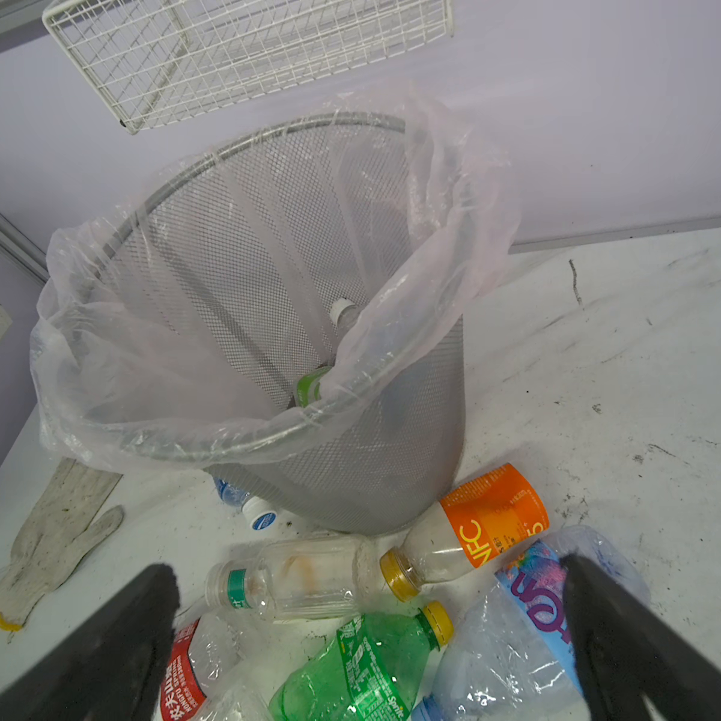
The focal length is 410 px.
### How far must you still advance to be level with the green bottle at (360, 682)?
104 mm

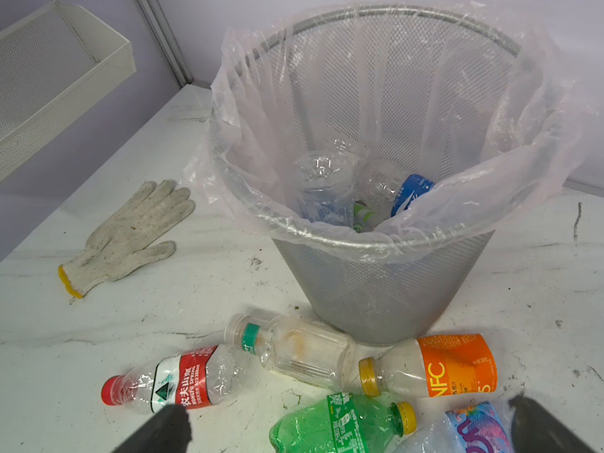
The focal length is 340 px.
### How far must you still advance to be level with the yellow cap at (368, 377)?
204 mm

